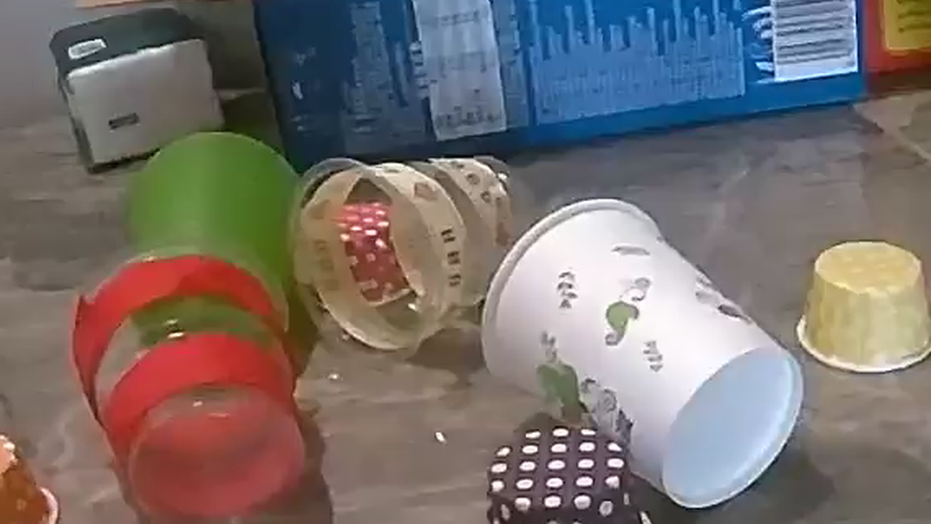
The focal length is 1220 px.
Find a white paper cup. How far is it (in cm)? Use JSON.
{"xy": [595, 314], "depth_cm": 33.8}
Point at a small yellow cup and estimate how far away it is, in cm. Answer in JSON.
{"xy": [868, 314], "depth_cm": 37.6}
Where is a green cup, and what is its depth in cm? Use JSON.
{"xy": [214, 196], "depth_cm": 45.4}
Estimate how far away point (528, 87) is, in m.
0.592
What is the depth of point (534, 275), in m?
0.356
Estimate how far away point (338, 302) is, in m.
0.461
